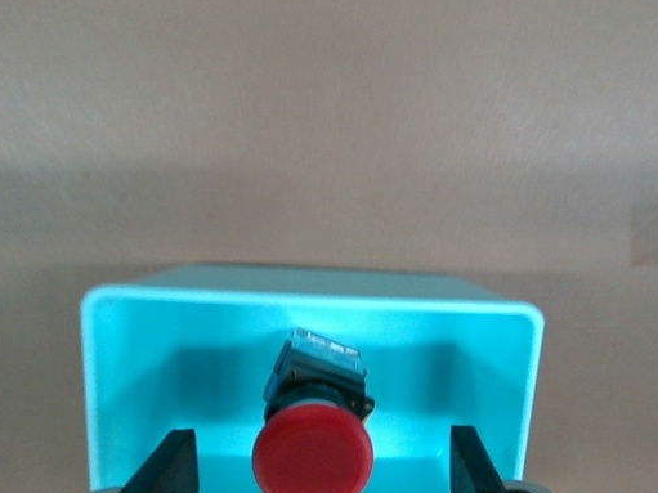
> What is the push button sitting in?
The push button is in the cyan bin.
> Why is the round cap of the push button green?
It's red, not green.
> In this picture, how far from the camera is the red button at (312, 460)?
150 mm
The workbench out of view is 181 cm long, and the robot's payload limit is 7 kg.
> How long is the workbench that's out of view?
The workbench is 181 cm long.
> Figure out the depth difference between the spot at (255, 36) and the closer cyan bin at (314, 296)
49 mm
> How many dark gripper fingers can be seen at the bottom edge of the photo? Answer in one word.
Two
